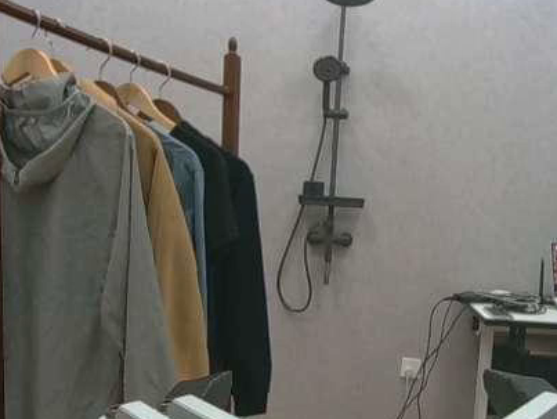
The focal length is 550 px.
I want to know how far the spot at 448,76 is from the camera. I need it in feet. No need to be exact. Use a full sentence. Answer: Measured from the camera, the spot at 448,76 is 8 ft away.
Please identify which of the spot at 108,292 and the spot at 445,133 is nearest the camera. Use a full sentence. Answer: From the camera's viewpoint, the closer of the spot at 108,292 and the spot at 445,133 is the spot at 108,292.
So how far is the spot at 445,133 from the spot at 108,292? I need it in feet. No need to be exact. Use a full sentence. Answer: The direct distance between the spot at 445,133 and the spot at 108,292 works out to 6 ft.
